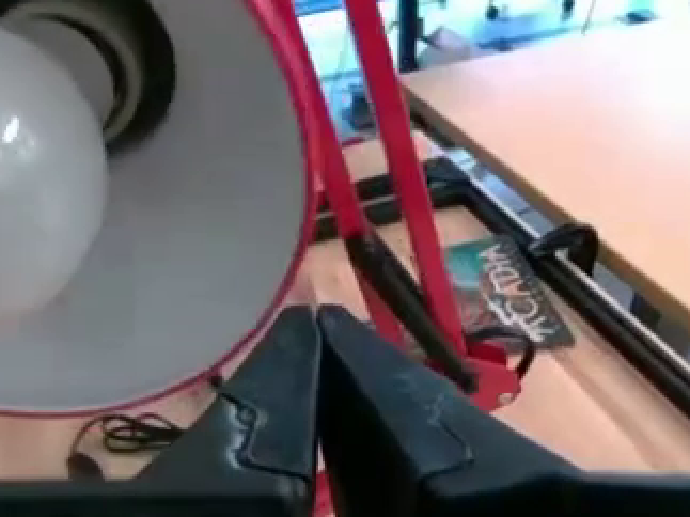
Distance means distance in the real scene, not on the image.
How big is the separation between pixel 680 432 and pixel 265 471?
1.969ft

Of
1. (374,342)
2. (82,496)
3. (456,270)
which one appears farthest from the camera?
(456,270)

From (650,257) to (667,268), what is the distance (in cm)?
2.0

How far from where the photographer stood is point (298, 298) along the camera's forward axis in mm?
717

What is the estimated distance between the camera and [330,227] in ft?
2.620

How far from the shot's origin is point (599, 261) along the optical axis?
2.524ft

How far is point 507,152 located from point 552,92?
0.650 ft

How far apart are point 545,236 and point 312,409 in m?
0.702

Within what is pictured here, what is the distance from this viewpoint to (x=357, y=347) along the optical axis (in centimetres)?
8.9

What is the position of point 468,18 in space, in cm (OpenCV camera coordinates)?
(62.4, -123.5, 359.1)

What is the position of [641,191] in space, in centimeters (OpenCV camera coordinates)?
(33.7, -7.9, 84.4)

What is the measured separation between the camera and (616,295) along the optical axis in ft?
2.399

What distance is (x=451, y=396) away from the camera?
7.6cm

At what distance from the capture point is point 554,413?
602 millimetres

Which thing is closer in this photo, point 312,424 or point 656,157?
point 312,424

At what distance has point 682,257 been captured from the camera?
0.743 metres
